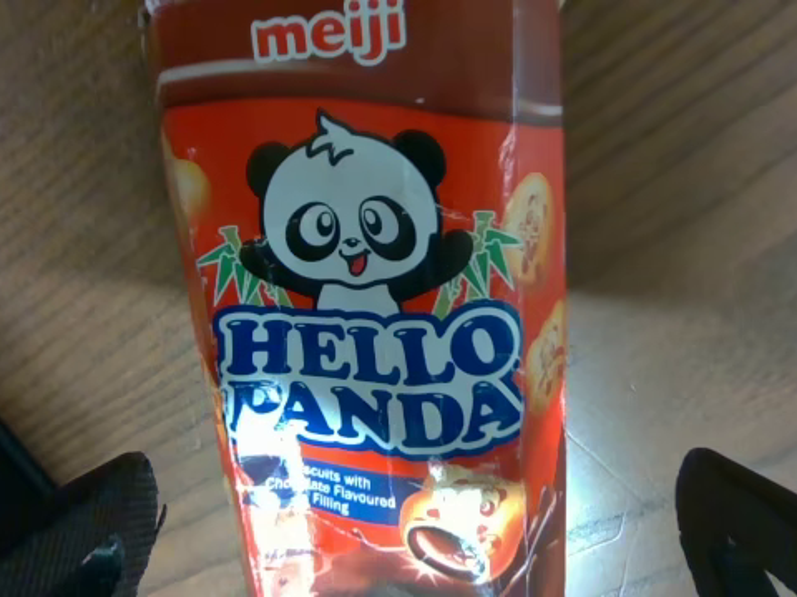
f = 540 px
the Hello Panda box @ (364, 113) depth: 81 mm
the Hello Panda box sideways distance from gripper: 7 mm left
